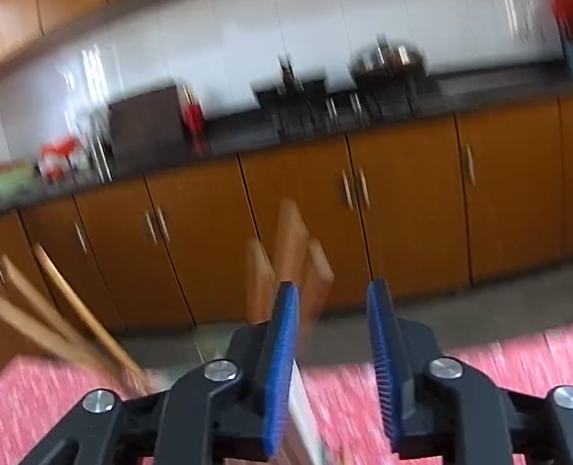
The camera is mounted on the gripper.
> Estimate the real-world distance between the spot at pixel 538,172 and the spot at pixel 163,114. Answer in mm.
About 1706 mm
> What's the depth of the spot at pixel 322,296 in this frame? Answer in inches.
About 62.0 in
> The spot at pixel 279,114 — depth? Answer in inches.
About 63.5 in
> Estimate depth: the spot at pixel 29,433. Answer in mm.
About 423 mm
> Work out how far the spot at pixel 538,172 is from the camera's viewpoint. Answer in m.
About 1.278 m
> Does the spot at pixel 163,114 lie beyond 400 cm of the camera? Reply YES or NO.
NO
